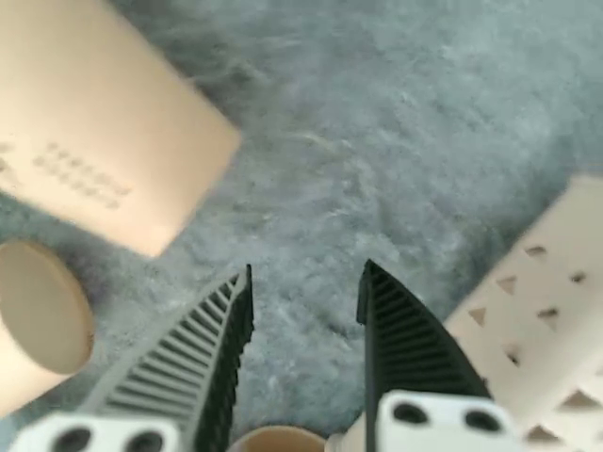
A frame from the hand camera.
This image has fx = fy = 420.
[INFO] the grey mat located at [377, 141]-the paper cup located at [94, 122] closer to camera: the paper cup
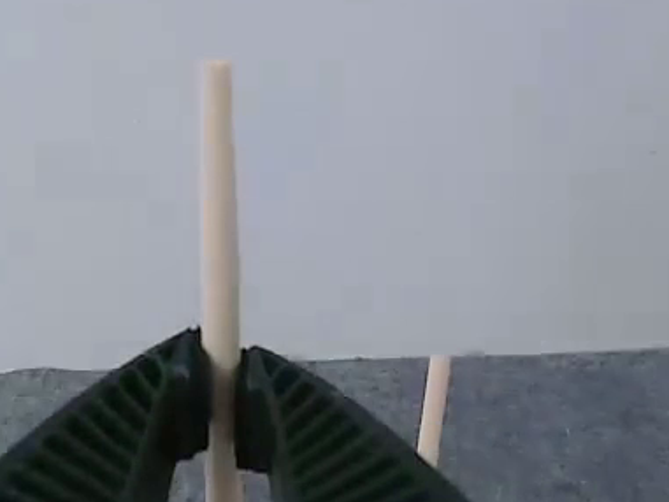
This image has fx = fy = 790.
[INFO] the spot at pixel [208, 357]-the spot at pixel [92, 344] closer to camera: the spot at pixel [208, 357]
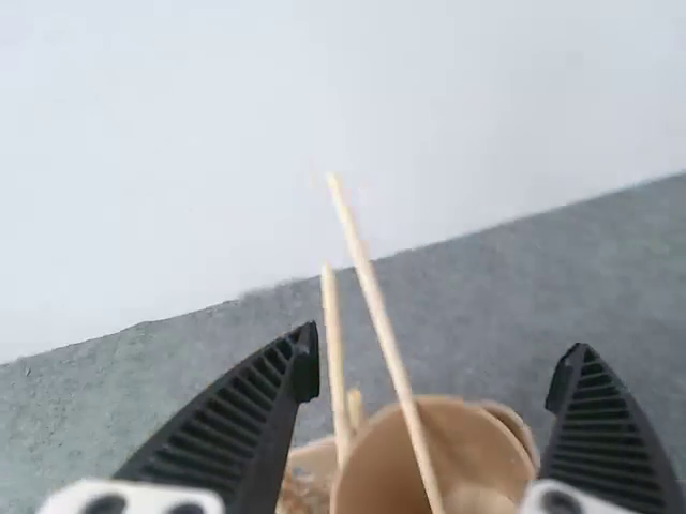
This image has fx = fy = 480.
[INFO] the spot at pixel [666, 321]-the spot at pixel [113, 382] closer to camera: the spot at pixel [666, 321]
